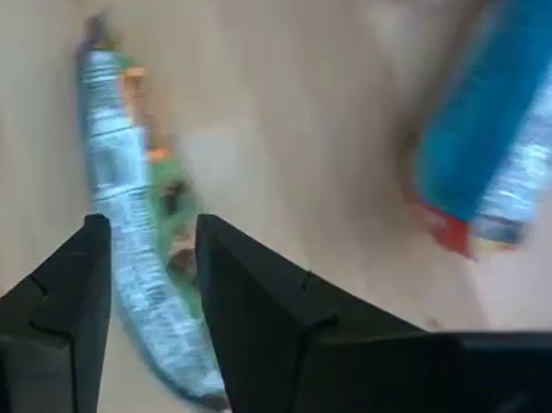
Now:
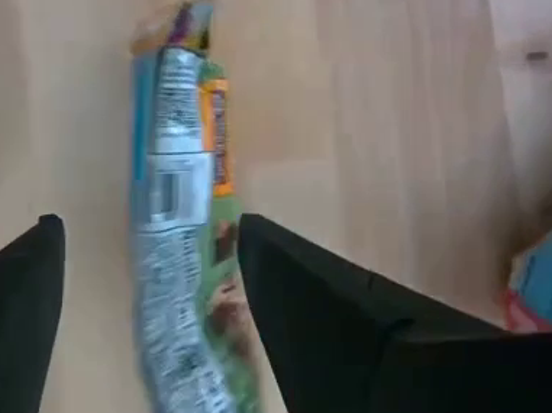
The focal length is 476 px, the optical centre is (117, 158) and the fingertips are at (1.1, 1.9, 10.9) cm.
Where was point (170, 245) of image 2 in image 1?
[121, 207]
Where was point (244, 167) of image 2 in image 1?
[179, 135]
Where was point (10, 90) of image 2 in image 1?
out of view
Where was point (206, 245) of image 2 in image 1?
[154, 203]
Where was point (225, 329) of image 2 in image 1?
[185, 269]
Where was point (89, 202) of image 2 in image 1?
[61, 190]
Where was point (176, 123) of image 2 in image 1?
[102, 109]
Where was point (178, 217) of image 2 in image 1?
[123, 184]
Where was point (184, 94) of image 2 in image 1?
[105, 85]
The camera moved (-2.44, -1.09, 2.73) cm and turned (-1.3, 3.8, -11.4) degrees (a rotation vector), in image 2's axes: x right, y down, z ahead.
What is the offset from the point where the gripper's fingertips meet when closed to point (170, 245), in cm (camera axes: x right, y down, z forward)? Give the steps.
Same point in image 1: (121, 207)
Lens distortion: small
With the camera's turn undone = (121, 207) rotated by (1.3, -3.8, 11.4) degrees = (81, 193)
Disparity in x = 81 − 170 = -89 px
Pixels from centre = 81 − 117 = -36 px
Depth = (focal length × move right − pixels from centre × move ahead) / disparity = (476 × (-2.44) − (-36) × 2.73) / (-89) = (-1161.44 − (-98.28)) / (-89) = -1063.16 / (-89) = 11.9 cm
Right of the camera = (x − centre x) × depth / focal length = (170 − 117) × 11.9 / 476 = 1.3 cm
Down from the camera = (y − centre y) × depth / focal length = (245 − 158) × 11.9 / 476 = 2.2 cm
From the fingertips = (right, down, depth) − fingertips = (1.3, 2.2, 11.9) − (1.1, 1.9, 10.9) = (0.2, 0.3, 1.0) cm
Would closing now pinch that exact spot? maybe
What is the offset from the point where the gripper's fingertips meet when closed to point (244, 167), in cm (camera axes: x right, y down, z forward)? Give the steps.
Same point in image 1: (179, 135)
Lens distortion: small
With the camera's turn undone = (179, 135) rotated by (1.3, -3.8, 11.4) degrees = (152, 134)
Disparity in x = 152 − 244 = -92 px
Pixels from centre = 152 − 117 = 35 px
Depth = (focal length × move right − pixels from centre × move ahead) / disparity = (476 × (-2.44) − 35 × 2.73) / (-92) = (-1161.44 − 95.55) / (-92) = -1256.99 / (-92) = 13.7 cm
Right of the camera = (x − centre x) × depth / focal length = (244 − 117) × 13.7 / 476 = 3.7 cm
Down from the camera = (y − centre y) × depth / focal length = (167 − 158) × 13.7 / 476 = 0.3 cm
From the fingertips = (right, down, depth) − fingertips = (3.7, 0.3, 13.7) − (1.1, 1.9, 10.9) = (2.6, -1.6, 2.8) cm
Would closing now pinch that exact spot? no
